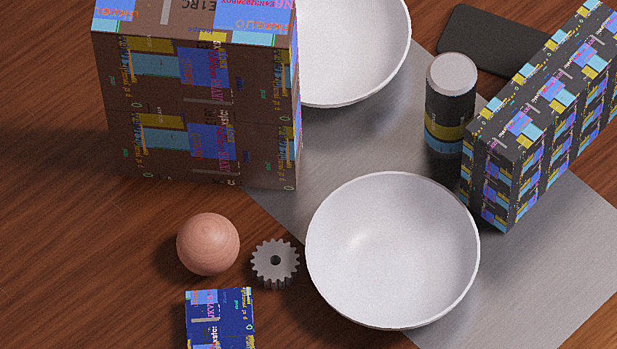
The distance from the ball seen at (207, 243) to the can seen at (449, 100) is 29 cm.
The camera is separated from the phone seen at (490, 41) by 274 cm.
The ball seen at (207, 243) appears at a camera distance of 256 cm.
The distance from the camera to the bowl seen at (349, 48) is 274 cm.
Seen from the camera, pixel (112, 129) lies at a depth of 258 cm.
The distance from the camera to the can seen at (449, 100) is 257 cm.
